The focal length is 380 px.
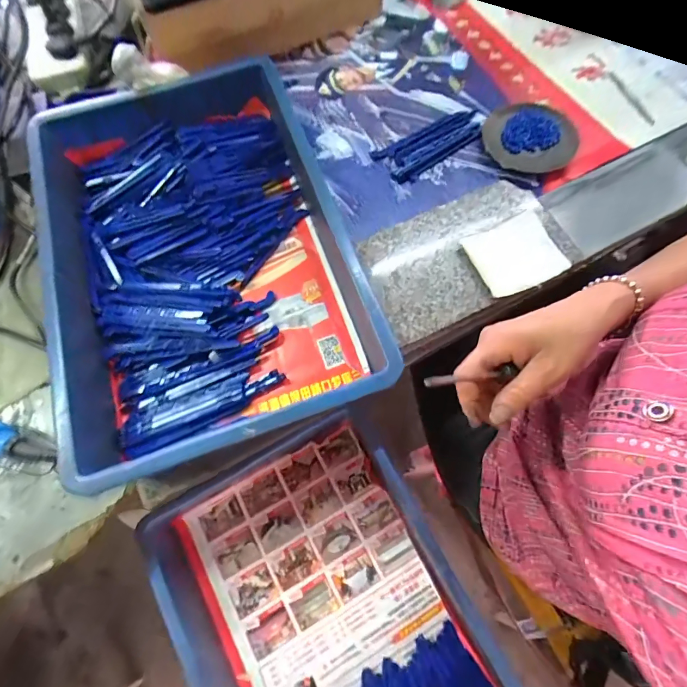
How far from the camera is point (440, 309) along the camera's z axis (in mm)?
398

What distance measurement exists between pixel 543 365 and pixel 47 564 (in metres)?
0.461

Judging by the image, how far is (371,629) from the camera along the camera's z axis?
0.469 metres

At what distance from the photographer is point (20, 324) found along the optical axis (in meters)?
0.426

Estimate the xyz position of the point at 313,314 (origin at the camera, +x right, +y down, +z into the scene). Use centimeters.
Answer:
(-3.3, -3.2, 42.0)

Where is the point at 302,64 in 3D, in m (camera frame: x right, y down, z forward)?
(-0.060, -0.410, 0.564)

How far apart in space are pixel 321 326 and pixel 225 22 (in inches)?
25.29

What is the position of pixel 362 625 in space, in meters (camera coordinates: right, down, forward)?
(0.024, 0.345, 0.470)

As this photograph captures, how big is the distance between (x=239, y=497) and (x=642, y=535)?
17.23 inches

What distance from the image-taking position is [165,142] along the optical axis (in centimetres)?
48.5

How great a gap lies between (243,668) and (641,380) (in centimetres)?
51.6

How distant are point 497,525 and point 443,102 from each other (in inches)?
21.80

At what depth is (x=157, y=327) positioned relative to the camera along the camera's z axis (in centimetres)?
39.1

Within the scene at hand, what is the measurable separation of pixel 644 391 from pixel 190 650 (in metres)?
0.489

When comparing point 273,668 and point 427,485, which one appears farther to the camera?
point 427,485

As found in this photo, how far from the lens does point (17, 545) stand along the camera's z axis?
0.359m

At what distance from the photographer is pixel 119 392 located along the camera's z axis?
394 millimetres

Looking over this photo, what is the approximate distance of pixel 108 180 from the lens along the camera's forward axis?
0.462 metres

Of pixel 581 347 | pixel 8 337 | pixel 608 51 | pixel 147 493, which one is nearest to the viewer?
pixel 581 347

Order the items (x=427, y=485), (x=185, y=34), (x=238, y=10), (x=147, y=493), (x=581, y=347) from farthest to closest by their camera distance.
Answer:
(x=427, y=485)
(x=185, y=34)
(x=238, y=10)
(x=147, y=493)
(x=581, y=347)

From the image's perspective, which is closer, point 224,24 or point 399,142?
point 399,142

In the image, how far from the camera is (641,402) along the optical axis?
0.257m

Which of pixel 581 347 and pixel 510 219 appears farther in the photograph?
pixel 510 219
